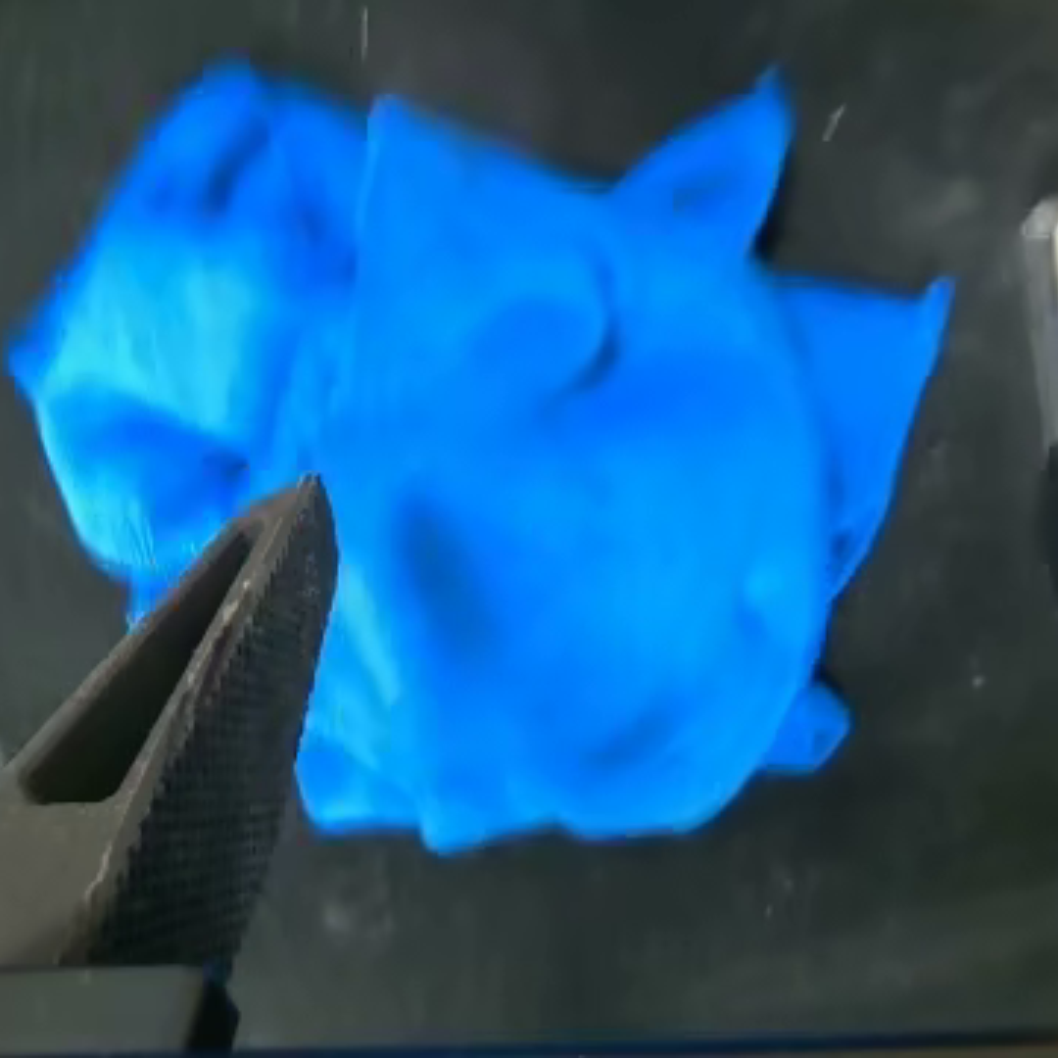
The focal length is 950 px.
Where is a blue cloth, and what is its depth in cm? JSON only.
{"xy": [589, 409], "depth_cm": 16.0}
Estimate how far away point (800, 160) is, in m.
0.21
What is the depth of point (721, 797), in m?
0.23
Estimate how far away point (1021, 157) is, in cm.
21.0
